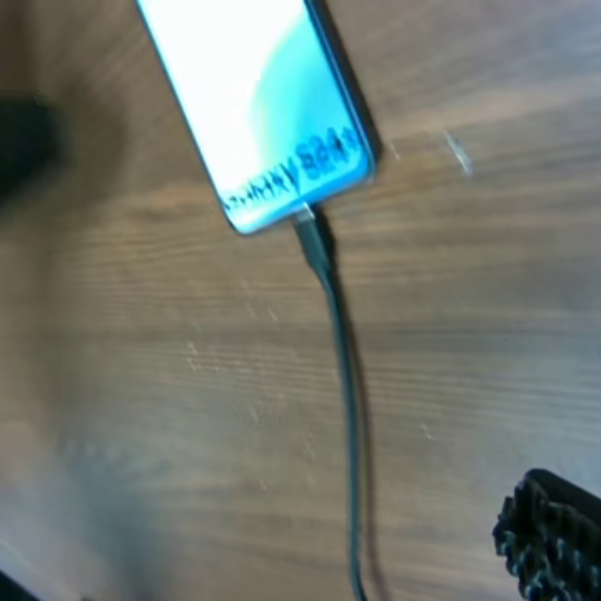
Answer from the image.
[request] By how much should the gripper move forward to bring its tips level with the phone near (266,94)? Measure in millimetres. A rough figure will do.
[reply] 138 millimetres
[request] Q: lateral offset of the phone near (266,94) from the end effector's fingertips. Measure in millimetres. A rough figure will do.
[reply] 3 millimetres right
